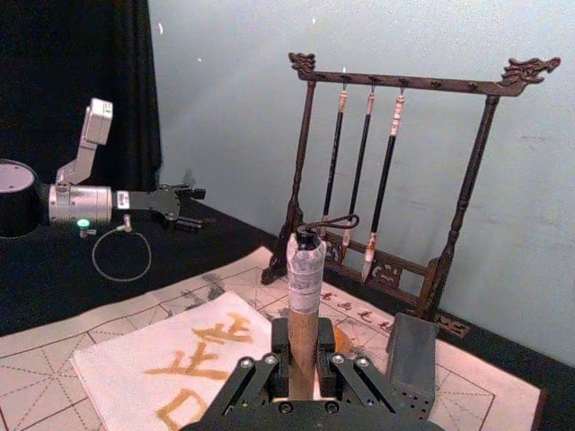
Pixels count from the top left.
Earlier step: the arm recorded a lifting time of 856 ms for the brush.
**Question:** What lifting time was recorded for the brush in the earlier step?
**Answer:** 856 ms

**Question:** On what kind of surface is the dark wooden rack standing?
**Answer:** A table covered with a pale, grid-marked mat

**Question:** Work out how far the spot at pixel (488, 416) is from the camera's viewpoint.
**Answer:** Looks like 38.2 centimeters.

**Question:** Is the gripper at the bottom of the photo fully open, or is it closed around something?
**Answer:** Closed around a brush-like handle

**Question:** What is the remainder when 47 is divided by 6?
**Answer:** 5

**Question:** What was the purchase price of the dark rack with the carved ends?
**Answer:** The photo cannot show its price

